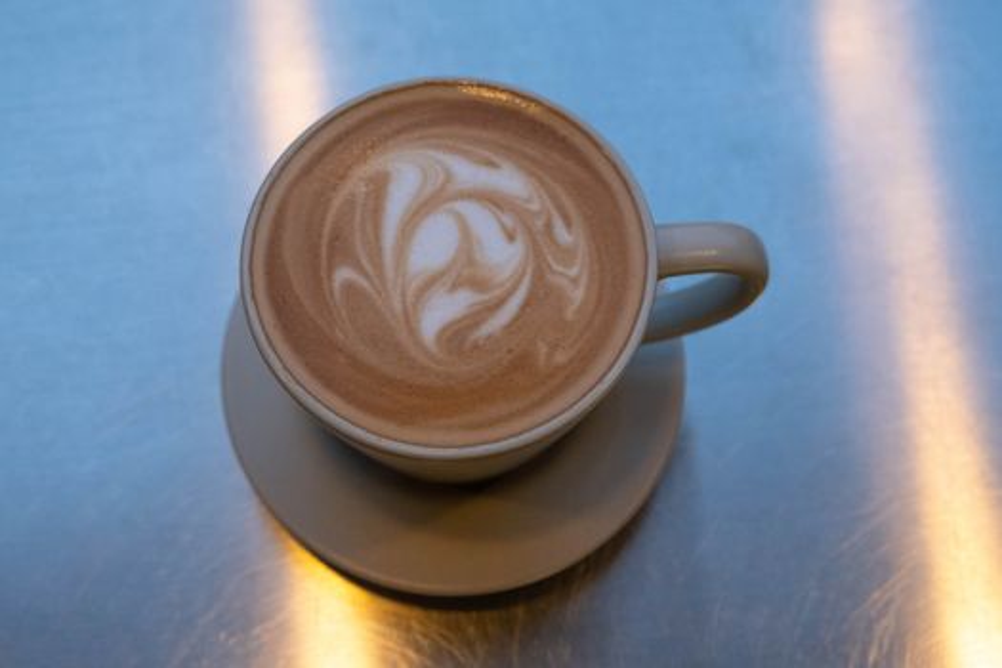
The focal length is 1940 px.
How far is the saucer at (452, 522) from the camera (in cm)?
49.1
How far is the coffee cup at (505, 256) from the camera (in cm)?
46.1
